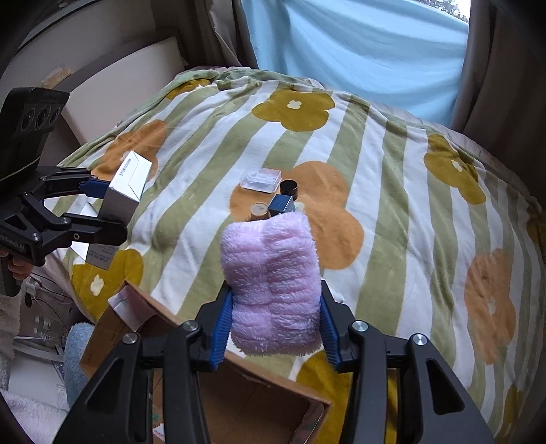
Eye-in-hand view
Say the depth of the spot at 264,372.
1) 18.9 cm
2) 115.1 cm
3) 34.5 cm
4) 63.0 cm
1
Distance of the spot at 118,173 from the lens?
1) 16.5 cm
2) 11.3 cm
2
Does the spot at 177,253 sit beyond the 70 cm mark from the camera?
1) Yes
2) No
2
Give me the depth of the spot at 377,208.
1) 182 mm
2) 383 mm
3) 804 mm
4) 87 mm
2
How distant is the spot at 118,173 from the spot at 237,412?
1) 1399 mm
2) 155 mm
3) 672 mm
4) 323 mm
4
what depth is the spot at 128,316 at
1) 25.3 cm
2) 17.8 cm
1
